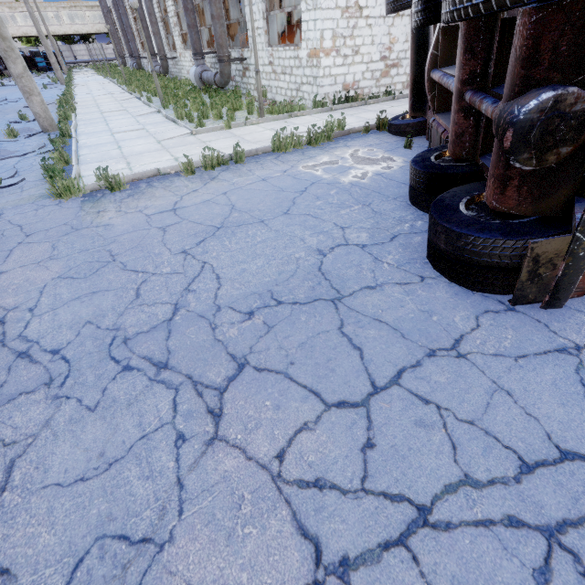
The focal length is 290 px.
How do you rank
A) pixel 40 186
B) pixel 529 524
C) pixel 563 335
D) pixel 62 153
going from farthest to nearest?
1. pixel 62 153
2. pixel 40 186
3. pixel 563 335
4. pixel 529 524

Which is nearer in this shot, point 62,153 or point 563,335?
point 563,335

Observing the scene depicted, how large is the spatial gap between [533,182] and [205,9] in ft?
76.9

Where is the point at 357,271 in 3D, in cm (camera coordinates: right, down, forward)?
(71, -23, 320)

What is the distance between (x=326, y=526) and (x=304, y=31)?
42.5 feet

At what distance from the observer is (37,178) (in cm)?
623

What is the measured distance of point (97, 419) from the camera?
2.05 meters

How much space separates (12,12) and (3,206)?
6159 centimetres

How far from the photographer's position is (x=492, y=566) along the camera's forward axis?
139 centimetres

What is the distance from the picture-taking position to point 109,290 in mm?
3166

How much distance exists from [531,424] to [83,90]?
30358mm

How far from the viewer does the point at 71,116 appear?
37.9ft

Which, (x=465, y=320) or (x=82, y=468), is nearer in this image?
(x=82, y=468)

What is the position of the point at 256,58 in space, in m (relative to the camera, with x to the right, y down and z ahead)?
(-1.07, -6.95, 8.70)

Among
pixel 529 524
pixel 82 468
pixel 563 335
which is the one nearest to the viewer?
pixel 529 524

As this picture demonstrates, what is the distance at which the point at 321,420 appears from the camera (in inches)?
77.3

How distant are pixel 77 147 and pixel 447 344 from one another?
33.7 feet

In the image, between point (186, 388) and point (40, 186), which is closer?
point (186, 388)

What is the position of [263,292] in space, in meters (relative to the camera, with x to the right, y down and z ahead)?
(-0.30, 0.00, 3.00)

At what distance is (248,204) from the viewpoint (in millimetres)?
4680

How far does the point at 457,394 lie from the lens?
2.06 metres

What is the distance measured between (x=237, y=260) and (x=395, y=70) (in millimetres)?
12200

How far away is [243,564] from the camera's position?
4.73 ft
